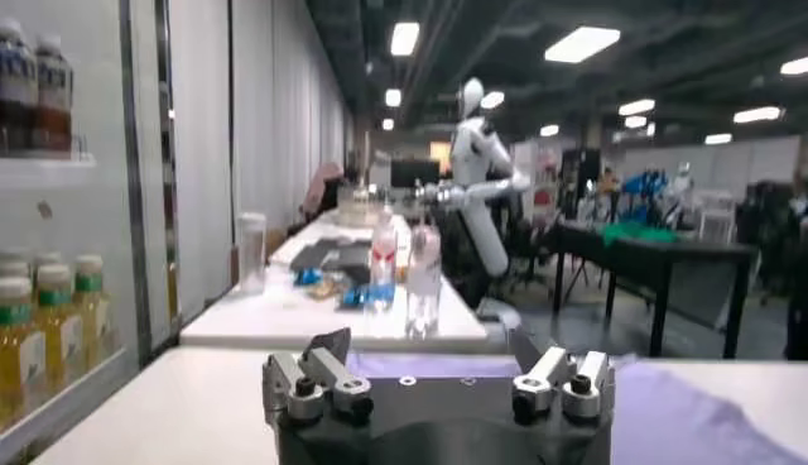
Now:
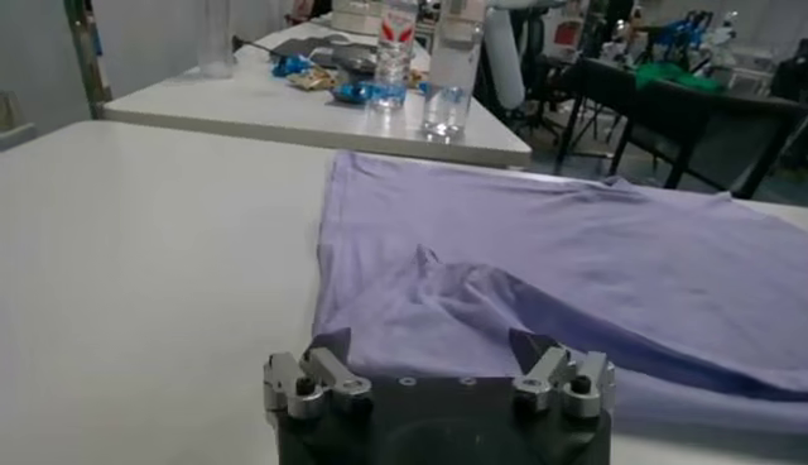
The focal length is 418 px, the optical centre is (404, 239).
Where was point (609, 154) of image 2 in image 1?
[602, 300]
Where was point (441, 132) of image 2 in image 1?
[419, 327]
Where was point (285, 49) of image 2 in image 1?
[302, 261]
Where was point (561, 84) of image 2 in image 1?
[545, 241]
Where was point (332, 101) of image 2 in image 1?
[339, 307]
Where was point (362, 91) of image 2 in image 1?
[361, 297]
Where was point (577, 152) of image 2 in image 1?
[571, 301]
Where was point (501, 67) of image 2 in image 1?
[484, 244]
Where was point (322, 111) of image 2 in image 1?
[332, 317]
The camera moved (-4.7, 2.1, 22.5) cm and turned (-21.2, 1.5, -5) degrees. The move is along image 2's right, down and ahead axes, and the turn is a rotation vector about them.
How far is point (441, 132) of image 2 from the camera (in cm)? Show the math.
Match in image 1: (419, 327)
Lens distortion: small
Corrected for the turn = (419, 327) rotated by (21.2, -1.5, 5) degrees = (407, 171)
Parallax in y = 171 − 132 = 39 px
Pixels from centre = 171 − 239 = -68 px
Depth = (focal length × move down − pixels from centre × move ahead) ÷ parallax = (418 × 2.1 − (-68) × 22.5) ÷ 39 = (877.8 − (-1530)) ÷ 39 = 2407.8 ÷ 39 = 61.7 cm
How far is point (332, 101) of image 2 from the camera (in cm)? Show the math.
Match in image 1: (339, 307)
Lens distortion: small
Corrected for the turn = (339, 307) rotated by (21.2, -1.5, 5) degrees = (328, 144)
Parallax in y = 144 − 101 = 43 px
Pixels from centre = 144 − 239 = -95 px
Depth = (focal length × move down − pixels from centre × move ahead) ÷ parallax = (418 × 2.1 − (-95) × 22.5) ÷ 43 = (877.8 − (-2137.5)) ÷ 43 = 3015.3 ÷ 43 = 70.1 cm
